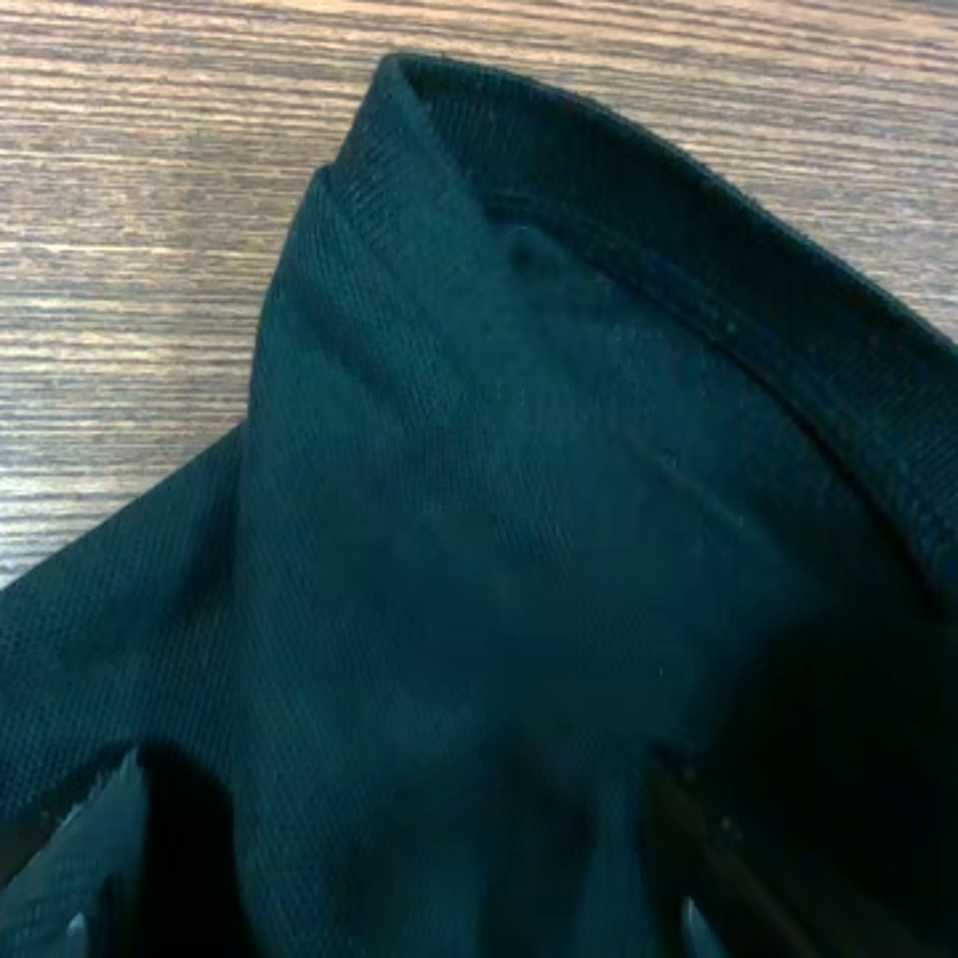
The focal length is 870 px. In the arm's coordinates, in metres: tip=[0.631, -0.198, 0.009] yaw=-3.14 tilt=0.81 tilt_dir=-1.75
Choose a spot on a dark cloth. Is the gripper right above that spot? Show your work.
Dark cloth: at (624, 506)
Spot straight below the gripper: (379, 786)
Offset right in the image ≈ 0.033 m
Offset up in the image ≈ 0.037 m
Image right, in the arm's axes = (cos(yaw), sin(yaw)) = (cos(-3.14), sin(-3.14)) = (-1.000, -0.002)
Image up, in the arm's axes = (-sin(yaw), cos(yaw)) = (0.002, -1.000)
Move = offset right × image right + offset up × image up = 0.033 × (-1.000, -0.002) + 0.037 × (0.002, -1.000) = (-0.033, -0.037) m
Goal = tip + move = (0.631, -0.198) + (-0.033, -0.037) = (0.598, -0.235) m
Distance to move = √((-0.033)² + (-0.037)²) = 0.050 m
Lined up (within 0.02 m)? 0.050 ≥ 0.02, so no
